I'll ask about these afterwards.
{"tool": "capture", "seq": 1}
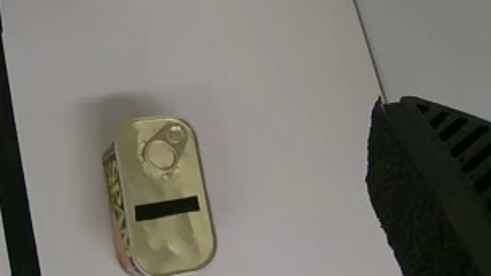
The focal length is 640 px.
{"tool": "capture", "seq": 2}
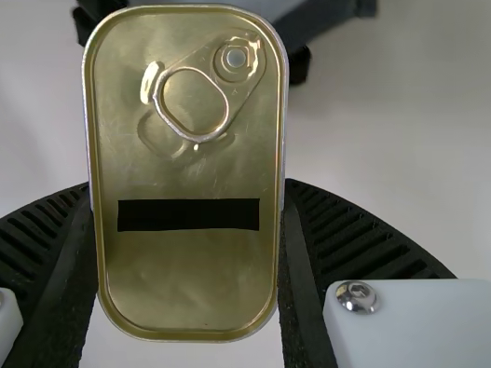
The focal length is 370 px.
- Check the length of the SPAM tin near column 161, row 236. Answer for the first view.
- approximately 3.9 inches
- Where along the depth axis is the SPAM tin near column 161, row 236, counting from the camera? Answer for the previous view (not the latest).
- approximately 15.4 inches
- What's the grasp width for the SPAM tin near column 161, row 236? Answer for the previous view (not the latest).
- approximately 2.4 inches
